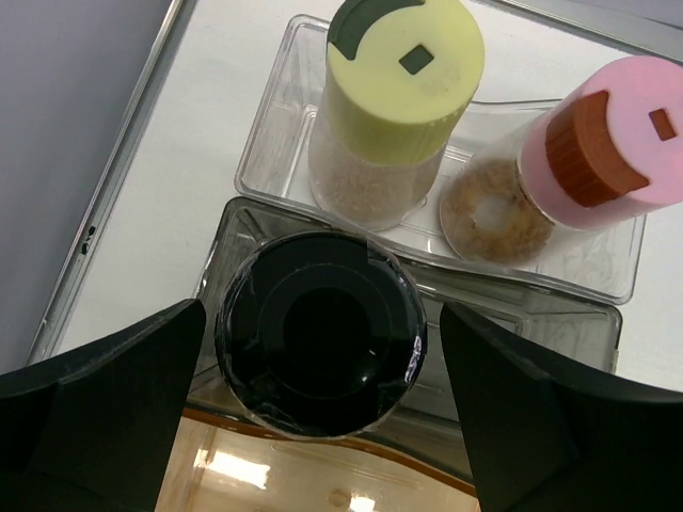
spatial distance the yellow-capped jar at [400, 75] to the pink-capped jar at [609, 149]: 6.5 cm
pixel [115, 54] range from camera: 24.1 cm
the pink-capped jar at [609, 149] range from camera: 12.0 cm
the yellow-capped jar at [400, 75] depth (from camera): 11.9 cm
range to the wide black-capped jar at [320, 334]: 10.9 cm
pixel [571, 188] depth (from camera): 12.9 cm
